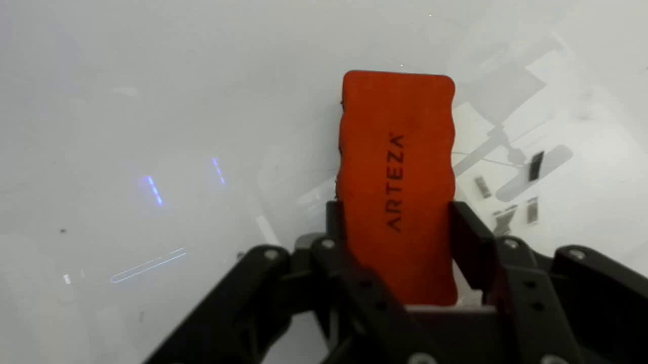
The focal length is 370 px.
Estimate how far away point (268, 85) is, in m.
0.23
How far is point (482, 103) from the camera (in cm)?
22.1
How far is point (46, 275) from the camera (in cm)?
21.0
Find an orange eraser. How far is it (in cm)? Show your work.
Location: (395, 188)
Endpoints: (336, 188), (454, 187)
Size in the image = sqrt((454 - 336)^2 + (188 - 187)^2) = 118 px
True size ≈ 5.3 cm
Distance = focal length * true size / size in the image = 370 * 5.3 / 118 = 16.6 cm
